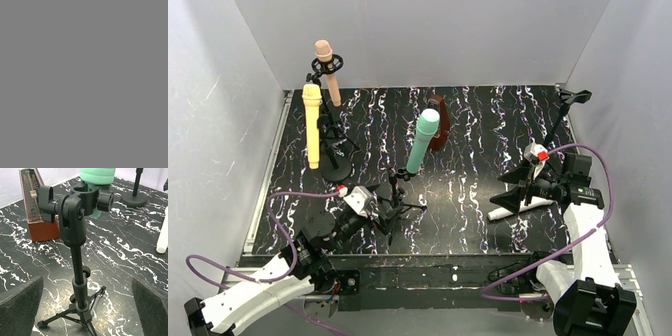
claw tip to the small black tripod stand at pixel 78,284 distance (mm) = 40
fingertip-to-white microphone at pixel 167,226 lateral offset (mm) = right by 246
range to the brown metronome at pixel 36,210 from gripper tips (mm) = 355
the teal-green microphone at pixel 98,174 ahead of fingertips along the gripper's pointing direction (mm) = 59
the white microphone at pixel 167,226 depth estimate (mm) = 469
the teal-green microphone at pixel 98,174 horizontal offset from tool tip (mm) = right by 9
